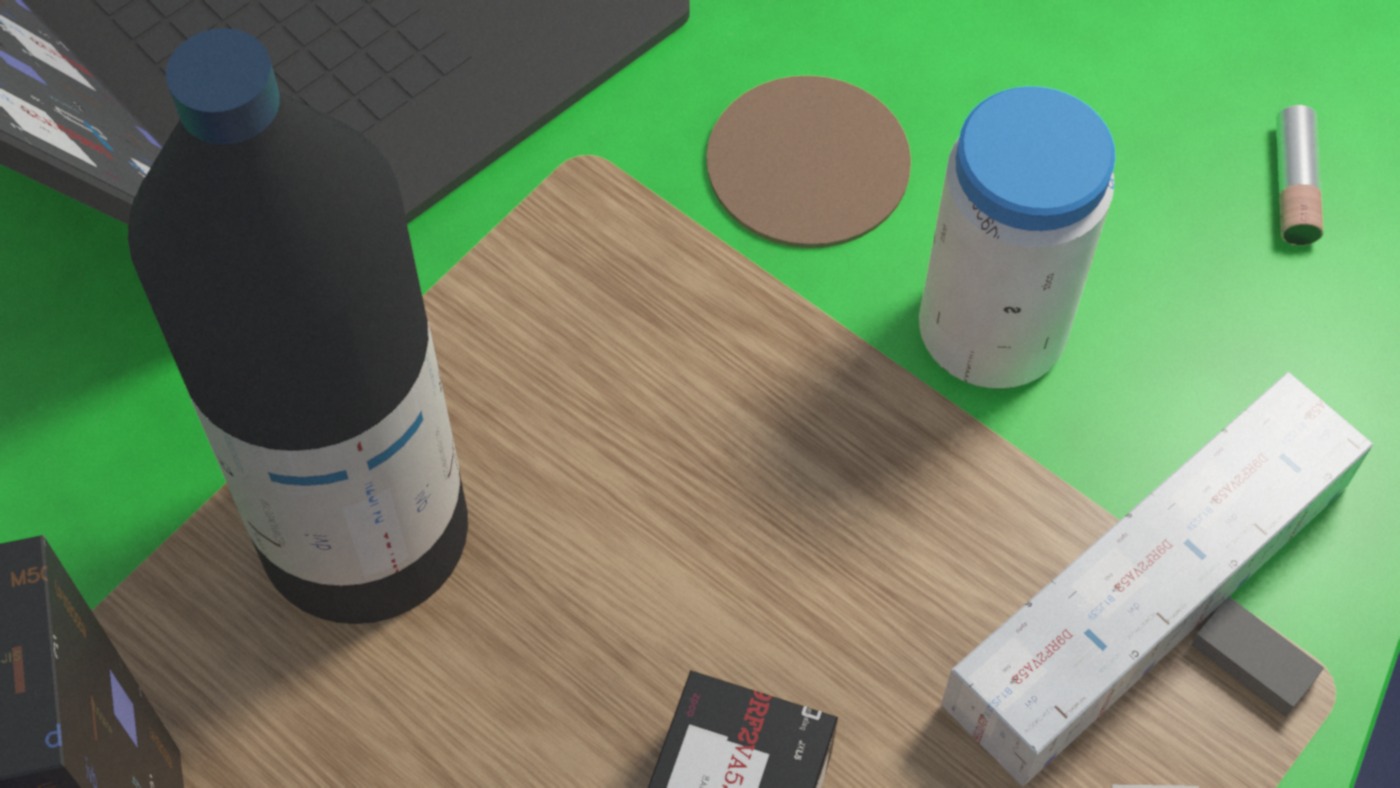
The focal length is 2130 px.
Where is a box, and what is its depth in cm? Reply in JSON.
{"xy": [1153, 577], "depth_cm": 83.4}
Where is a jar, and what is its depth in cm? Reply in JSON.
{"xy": [1015, 235], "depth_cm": 81.5}
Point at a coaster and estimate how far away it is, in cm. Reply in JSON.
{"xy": [808, 161], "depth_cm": 97.3}
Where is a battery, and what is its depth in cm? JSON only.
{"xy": [1299, 175], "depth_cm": 95.3}
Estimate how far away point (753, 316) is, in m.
0.94
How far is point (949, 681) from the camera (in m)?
0.83
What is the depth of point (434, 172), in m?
0.96
